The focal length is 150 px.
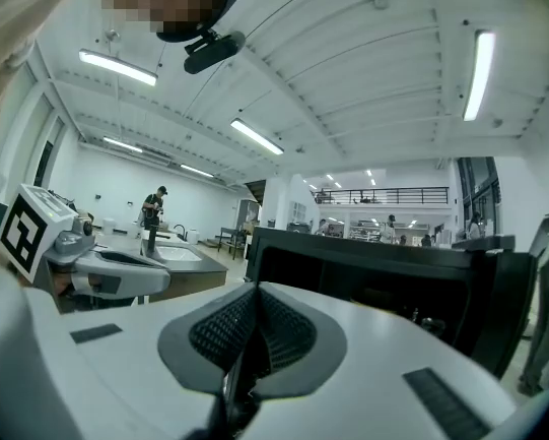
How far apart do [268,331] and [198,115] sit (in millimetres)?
3713

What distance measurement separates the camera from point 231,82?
5.804 ft

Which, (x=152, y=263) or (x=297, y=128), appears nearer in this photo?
(x=152, y=263)

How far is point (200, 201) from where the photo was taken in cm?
498.5

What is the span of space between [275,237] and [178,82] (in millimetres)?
3164

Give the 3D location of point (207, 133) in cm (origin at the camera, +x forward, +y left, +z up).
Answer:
(301.5, 154.3, 201.1)

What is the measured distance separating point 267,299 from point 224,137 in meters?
4.010

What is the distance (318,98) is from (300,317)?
274.2 centimetres

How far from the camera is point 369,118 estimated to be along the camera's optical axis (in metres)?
2.072

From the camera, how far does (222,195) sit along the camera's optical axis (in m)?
5.260

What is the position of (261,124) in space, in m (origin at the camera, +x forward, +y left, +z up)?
(2.713, 0.237, 1.915)

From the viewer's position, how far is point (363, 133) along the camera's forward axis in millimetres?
2467

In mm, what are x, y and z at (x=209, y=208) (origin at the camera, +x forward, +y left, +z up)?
(5111, 2310, 379)

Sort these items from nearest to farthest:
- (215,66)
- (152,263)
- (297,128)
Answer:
(152,263)
(215,66)
(297,128)

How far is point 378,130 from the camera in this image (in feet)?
7.482

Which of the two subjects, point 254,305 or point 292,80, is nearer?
point 254,305

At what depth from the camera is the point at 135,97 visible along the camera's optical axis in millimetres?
1756

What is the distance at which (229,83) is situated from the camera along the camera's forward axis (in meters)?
1.794

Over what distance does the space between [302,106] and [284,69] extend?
66.2 cm

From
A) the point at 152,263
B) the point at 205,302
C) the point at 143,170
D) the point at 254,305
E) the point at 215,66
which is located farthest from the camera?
the point at 143,170

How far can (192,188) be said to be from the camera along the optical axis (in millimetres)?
4861

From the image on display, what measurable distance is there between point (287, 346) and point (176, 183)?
232.45 inches

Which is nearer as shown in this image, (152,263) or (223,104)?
(152,263)
